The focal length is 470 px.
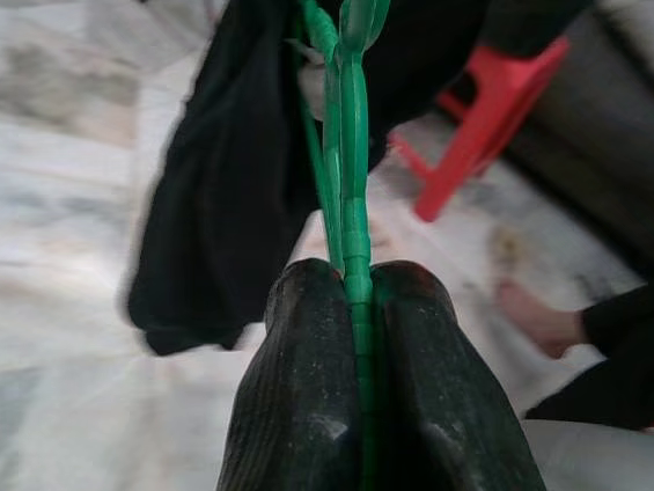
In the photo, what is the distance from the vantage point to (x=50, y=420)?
76.2cm

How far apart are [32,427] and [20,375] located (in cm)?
9.4

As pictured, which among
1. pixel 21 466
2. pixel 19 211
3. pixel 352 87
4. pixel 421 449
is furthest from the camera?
pixel 19 211

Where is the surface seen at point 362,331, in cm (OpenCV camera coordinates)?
(0.6, 1.4, 7.8)

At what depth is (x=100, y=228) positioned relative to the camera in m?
0.95

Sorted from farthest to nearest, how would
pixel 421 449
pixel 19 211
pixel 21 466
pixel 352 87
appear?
pixel 19 211 → pixel 21 466 → pixel 352 87 → pixel 421 449

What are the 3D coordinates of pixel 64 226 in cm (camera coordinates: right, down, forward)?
(-52.9, -3.8, 92.9)

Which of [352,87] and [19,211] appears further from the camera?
[19,211]

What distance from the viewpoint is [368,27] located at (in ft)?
0.32

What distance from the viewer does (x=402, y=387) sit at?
0.06m

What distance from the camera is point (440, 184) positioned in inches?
47.24

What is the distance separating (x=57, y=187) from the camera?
0.97 meters

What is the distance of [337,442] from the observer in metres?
0.06

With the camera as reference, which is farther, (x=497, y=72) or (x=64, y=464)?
(x=497, y=72)

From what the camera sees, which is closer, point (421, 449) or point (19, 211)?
point (421, 449)

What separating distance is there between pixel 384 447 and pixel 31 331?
0.93m

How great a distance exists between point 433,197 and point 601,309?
491 mm

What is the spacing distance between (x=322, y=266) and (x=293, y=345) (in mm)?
21

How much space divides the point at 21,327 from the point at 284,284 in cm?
92.4

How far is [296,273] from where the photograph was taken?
0.267 feet

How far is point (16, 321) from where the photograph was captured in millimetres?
821

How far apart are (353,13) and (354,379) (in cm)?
7.2

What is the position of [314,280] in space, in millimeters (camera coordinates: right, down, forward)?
(-2, 6, 77)
